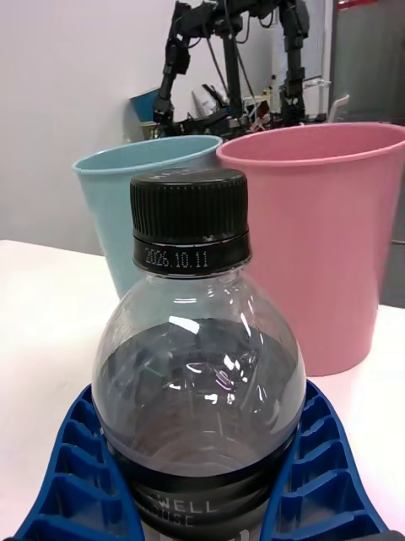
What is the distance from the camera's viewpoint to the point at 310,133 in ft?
1.169

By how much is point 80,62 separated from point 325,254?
173.1 cm

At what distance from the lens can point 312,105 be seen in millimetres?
4295

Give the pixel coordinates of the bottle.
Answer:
(198, 355)

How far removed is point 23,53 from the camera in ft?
4.319

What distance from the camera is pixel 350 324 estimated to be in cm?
30.9

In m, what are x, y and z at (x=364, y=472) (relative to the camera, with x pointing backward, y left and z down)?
(-0.255, -0.130, 0.155)

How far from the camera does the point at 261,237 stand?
0.925 feet

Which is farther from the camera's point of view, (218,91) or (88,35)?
(218,91)

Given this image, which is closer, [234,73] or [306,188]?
[306,188]

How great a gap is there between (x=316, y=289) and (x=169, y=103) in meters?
0.798

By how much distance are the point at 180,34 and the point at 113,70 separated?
3.523 feet

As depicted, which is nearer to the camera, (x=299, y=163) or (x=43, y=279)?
(x=299, y=163)

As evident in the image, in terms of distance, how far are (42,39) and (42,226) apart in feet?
2.574

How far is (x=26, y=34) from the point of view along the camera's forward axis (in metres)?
1.316

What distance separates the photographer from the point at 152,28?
1.901 m

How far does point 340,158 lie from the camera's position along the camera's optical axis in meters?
0.224

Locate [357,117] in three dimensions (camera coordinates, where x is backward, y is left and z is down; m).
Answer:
(-5.826, -2.818, -2.760)
